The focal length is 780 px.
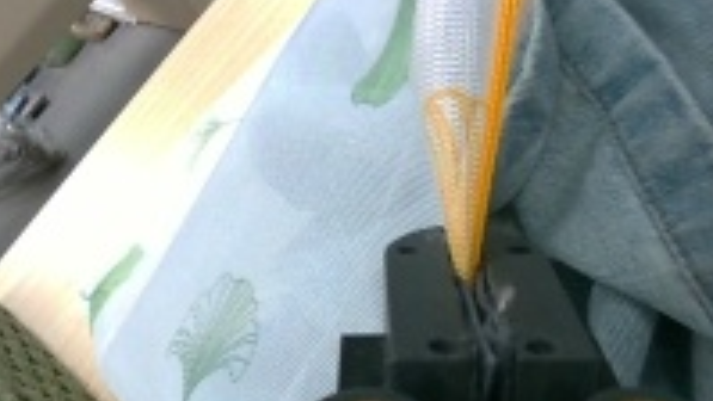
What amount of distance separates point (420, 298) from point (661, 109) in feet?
0.247

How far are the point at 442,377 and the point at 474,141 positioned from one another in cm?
3.8

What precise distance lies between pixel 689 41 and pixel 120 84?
213.2 cm

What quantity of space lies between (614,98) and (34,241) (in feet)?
1.359

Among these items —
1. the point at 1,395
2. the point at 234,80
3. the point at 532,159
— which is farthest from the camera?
the point at 234,80

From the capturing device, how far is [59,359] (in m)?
0.392

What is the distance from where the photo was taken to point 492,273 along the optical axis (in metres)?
0.096

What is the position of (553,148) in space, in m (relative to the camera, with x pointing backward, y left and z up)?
(-0.138, -0.035, 0.009)

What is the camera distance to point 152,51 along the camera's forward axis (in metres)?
2.158

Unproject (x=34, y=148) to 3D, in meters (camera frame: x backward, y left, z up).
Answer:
(-2.015, 0.813, 0.129)

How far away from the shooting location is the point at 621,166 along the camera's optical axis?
0.134m

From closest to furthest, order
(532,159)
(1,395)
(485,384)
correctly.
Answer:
(485,384) < (532,159) < (1,395)

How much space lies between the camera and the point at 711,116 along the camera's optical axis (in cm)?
15.1

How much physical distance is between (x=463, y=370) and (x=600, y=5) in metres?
0.087

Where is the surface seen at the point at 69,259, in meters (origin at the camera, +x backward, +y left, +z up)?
(-0.440, 0.159, -0.034)

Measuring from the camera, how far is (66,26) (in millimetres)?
1612

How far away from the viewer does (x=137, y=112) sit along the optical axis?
49.8 cm

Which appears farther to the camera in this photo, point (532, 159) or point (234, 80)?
point (234, 80)

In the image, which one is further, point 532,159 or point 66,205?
point 66,205

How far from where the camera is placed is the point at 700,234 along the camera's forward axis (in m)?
0.137

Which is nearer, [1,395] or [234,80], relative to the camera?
[1,395]

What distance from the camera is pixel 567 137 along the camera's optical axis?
138 mm

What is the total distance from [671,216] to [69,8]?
64.76 inches
